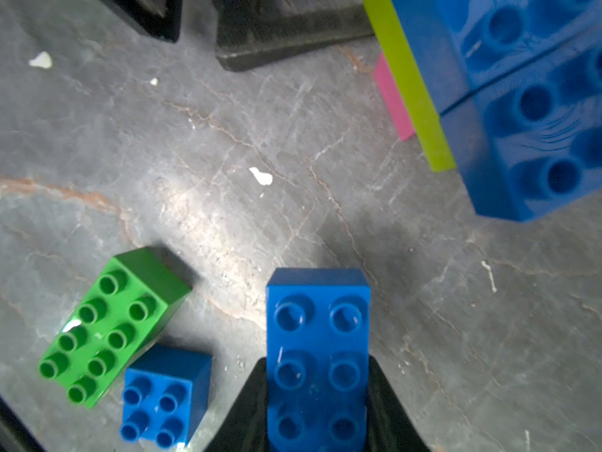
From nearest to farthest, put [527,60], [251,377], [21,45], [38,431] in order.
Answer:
[527,60]
[251,377]
[21,45]
[38,431]

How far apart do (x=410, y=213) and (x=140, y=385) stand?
0.142 m

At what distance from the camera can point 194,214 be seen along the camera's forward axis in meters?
0.128

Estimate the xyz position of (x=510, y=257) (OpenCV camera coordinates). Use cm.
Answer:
(9.8, 1.4, 11.2)

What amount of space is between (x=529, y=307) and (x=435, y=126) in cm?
9.9

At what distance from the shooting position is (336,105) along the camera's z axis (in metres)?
0.114

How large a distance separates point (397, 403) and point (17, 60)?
0.211 meters

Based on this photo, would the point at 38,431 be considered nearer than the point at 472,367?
No

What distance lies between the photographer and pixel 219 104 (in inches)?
4.74

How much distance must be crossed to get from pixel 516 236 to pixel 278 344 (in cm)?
11.5

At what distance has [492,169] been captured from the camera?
59mm

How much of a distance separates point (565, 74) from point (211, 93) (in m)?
0.123

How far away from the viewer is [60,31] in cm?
12.6

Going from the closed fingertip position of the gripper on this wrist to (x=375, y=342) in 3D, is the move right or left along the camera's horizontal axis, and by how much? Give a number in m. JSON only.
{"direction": "right", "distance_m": 0.030}

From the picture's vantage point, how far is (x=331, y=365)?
0.075 m

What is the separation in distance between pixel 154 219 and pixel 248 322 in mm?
67

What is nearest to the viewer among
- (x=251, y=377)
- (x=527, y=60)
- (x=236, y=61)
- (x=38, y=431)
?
(x=527, y=60)

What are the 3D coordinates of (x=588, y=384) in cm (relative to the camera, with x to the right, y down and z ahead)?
(13.9, 7.1, 11.4)

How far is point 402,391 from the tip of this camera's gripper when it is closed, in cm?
6.0

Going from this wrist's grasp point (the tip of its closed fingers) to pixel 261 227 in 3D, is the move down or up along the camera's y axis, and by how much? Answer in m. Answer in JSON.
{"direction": "up", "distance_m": 0.050}

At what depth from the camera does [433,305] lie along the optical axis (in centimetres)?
11.8

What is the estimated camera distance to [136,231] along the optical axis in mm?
132

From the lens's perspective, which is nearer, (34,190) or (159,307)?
(159,307)

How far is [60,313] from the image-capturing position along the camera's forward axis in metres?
0.143

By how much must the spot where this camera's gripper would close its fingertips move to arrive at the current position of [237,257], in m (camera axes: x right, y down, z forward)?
(-0.038, -0.036, 0.032)

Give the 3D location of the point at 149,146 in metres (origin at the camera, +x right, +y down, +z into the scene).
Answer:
(-0.072, -0.036, 0.127)
